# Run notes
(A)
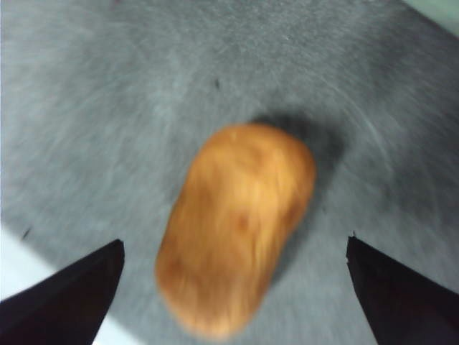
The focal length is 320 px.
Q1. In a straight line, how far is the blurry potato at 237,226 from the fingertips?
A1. 1.5 cm.

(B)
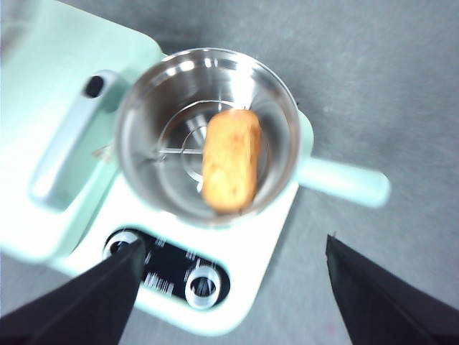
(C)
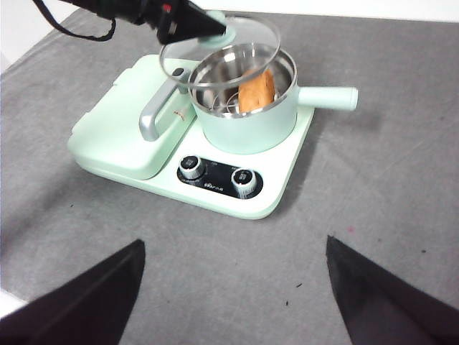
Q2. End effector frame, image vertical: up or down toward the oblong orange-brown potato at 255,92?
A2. Up.

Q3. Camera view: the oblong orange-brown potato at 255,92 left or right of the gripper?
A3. Right.

